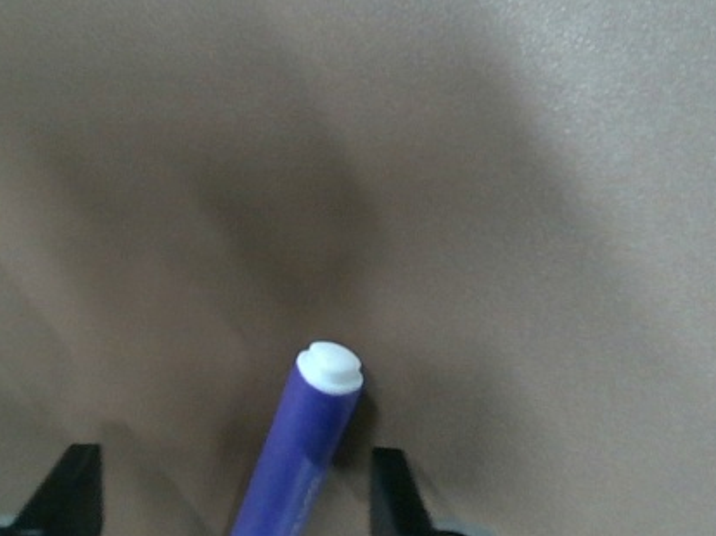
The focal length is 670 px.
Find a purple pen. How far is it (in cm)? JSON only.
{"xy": [327, 381], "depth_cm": 13.6}
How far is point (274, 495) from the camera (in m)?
0.146
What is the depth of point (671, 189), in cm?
12.2
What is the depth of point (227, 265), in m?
0.142
